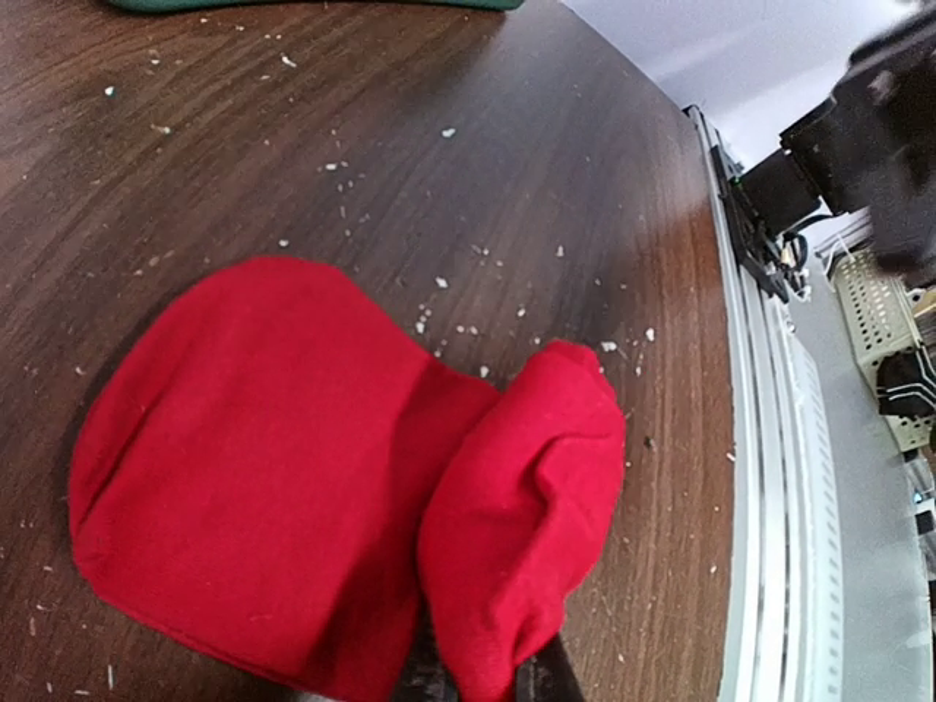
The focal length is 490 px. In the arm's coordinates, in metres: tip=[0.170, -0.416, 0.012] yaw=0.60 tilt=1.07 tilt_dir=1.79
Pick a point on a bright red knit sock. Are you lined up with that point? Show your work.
Bright red knit sock: pixel (274, 446)
Going straight down, the gripper lands at: (485, 616)
Gap right in the image ≈ -0.047 m
Gap up in the image ≈ 0.027 m
Image right, in the arm's axes = (cos(yaw), sin(yaw)) = (cos(0.60), sin(0.60)) = (0.825, 0.565)
Image up, in the arm's axes = (-sin(yaw), cos(yaw)) = (-0.565, 0.825)
Move = gap right * image right + gap up * image up = -0.047 * (0.825, 0.565) + 0.027 * (-0.565, 0.825) = (-0.054, -0.004) m
Goal = tip + move = (0.170, -0.416) + (-0.054, -0.004) = (0.116, -0.420) m
Distance to move = sqrt((-0.054)^2 + (-0.004)^2) = 0.054 m
Lined up (within 0.02 m)? 0.054 >= 0.02, so no
